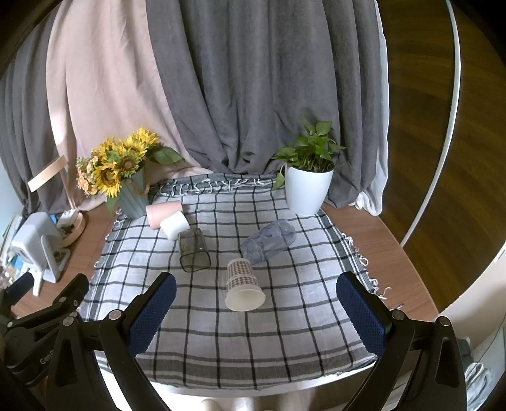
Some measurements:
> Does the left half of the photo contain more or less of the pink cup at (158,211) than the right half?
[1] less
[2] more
[2]
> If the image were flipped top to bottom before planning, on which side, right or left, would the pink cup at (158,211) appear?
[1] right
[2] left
[2]
